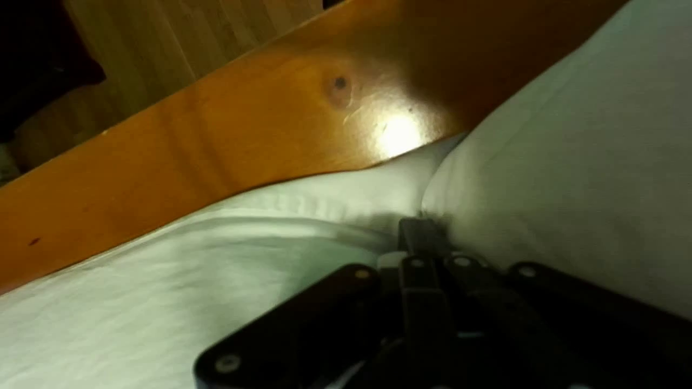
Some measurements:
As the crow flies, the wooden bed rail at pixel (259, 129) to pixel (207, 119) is 2.6 centimetres.
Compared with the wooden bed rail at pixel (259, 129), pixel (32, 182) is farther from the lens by 3.9 centimetres.
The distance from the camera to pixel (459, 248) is 14.6 centimetres.
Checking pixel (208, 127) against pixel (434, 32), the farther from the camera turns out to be pixel (208, 127).
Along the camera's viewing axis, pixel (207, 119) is 18.1 centimetres out.
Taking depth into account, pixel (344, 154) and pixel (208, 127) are 6.5 centimetres apart.
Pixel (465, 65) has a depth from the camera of 15.3 centimetres.
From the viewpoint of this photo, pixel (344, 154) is 17.2 centimetres away.
